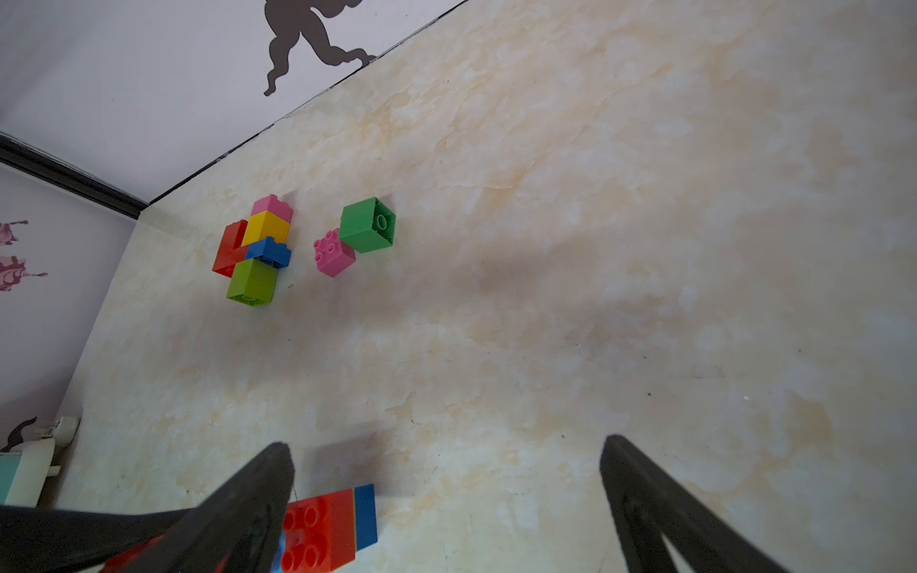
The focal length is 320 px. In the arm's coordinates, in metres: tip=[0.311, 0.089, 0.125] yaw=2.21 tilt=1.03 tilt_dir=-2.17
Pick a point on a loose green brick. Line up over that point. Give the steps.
Loose green brick: at (367, 225)
Where the gripper would land: (542, 458)
Gap right in the picture ≈ -0.121 m
Gap up in the picture ≈ 0.166 m
Picture right, in the arm's axes = (cos(yaw), sin(yaw)) = (cos(2.21), sin(2.21)) = (-0.597, 0.803)
Picture up, in the arm's axes = (-sin(yaw), cos(yaw)) = (-0.803, -0.597)
Move = gap right × picture right + gap up × picture up = -0.121 × (-0.597, 0.803) + 0.166 × (-0.803, -0.597) = (-0.061, -0.196) m
New position = tip + move = (0.311, 0.089) + (-0.061, -0.196) = (0.250, -0.107) m
Length of the move = √((-0.061)² + (-0.196)²) = 0.205 m
Lined up to begin with (within 0.02 m)? 0.205 ≥ 0.02, so no
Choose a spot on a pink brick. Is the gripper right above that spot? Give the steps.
Pink brick: at (335, 251)
Where the gripper would land: (542, 458)
Gap right in the picture ≈ -0.165 m
Gap up in the picture ≈ 0.159 m
Picture right, in the arm's axes = (cos(yaw), sin(yaw)) = (cos(2.21), sin(2.21)) = (-0.597, 0.803)
Picture up, in the arm's axes = (-sin(yaw), cos(yaw)) = (-0.803, -0.597)
Move = gap right × picture right + gap up × picture up = -0.165 × (-0.597, 0.803) + 0.159 × (-0.803, -0.597) = (-0.029, -0.227) m
New position = tip + move = (0.311, 0.089) + (-0.029, -0.227) = (0.282, -0.138) m
Length of the move = √((-0.029)² + (-0.227)²) = 0.229 m
Lined up (within 0.02 m)? 0.229 ≥ 0.02, so no
